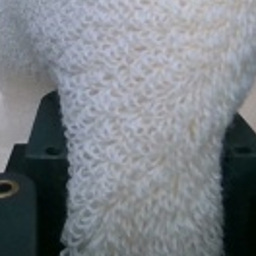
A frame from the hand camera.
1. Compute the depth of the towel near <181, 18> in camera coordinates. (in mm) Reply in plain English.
I'd say 82 millimetres.
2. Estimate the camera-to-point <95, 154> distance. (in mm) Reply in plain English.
I'd say 81 millimetres.
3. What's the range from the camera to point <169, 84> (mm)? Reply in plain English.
Looks like 82 millimetres.
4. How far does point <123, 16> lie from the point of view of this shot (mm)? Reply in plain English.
85 millimetres.
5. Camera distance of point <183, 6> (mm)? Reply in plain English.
I'd estimate 83 millimetres.
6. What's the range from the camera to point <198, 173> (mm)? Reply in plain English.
It's 82 millimetres away.
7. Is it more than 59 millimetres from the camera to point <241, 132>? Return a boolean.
true
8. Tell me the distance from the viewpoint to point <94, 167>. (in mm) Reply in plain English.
Its depth is about 80 millimetres.
